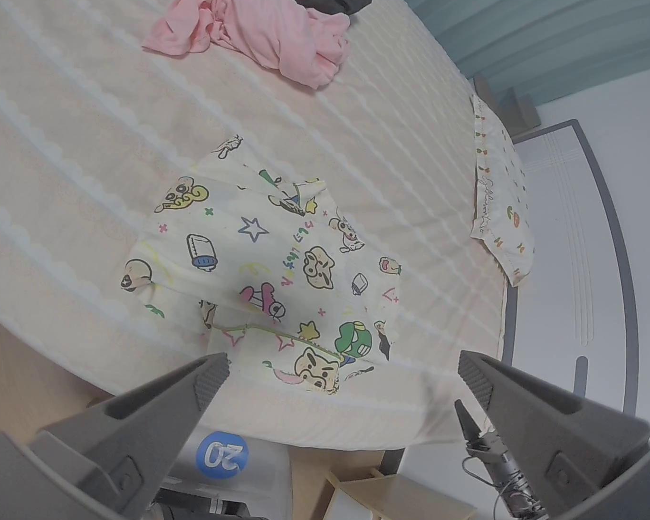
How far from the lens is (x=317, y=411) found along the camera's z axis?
0.956 feet

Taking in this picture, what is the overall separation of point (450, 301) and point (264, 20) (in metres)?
0.595

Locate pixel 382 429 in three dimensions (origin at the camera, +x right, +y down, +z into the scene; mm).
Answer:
(90, 280, 357)

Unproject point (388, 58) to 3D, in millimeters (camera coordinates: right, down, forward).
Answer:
(157, -509, 491)

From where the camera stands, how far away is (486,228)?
1.925 feet

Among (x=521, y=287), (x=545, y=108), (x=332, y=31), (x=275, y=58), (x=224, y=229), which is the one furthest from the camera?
(x=545, y=108)

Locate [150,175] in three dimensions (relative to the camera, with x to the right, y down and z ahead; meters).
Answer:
(-0.173, -0.079, 0.206)

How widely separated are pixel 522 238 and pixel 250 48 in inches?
34.02

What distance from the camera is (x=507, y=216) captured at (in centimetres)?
60.0

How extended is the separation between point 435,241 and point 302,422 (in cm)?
41.1

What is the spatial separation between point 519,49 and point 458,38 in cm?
36.9

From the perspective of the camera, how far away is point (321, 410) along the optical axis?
295 millimetres

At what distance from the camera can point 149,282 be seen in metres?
0.181

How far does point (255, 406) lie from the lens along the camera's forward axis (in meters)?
0.249

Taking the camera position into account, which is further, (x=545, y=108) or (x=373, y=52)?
(x=545, y=108)

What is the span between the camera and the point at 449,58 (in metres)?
0.824

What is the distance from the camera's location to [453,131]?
2.137 ft

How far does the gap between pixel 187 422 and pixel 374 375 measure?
1.079ft

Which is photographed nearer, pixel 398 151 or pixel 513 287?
pixel 398 151

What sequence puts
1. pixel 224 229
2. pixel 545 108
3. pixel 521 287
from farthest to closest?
pixel 545 108
pixel 521 287
pixel 224 229

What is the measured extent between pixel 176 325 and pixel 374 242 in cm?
28.7

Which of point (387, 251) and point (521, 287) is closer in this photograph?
point (387, 251)

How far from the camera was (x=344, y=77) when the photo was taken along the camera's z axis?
38.2cm
